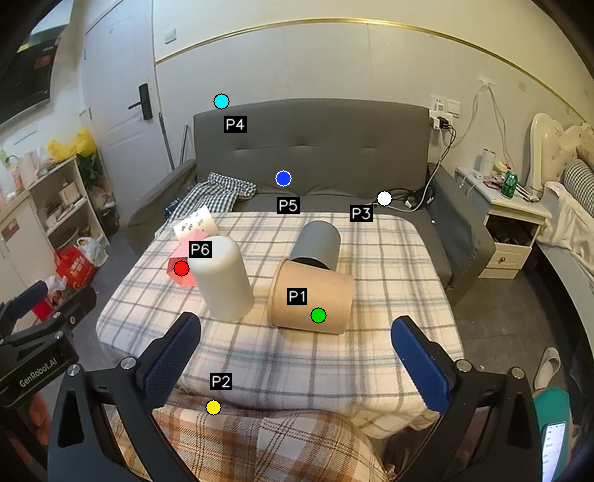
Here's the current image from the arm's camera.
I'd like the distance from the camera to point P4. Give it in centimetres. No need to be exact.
98
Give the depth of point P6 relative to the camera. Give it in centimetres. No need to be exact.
33
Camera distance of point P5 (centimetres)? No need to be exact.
104
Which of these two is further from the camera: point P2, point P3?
point P3
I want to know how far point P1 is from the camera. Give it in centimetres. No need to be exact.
24
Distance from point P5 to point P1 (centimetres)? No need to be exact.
90
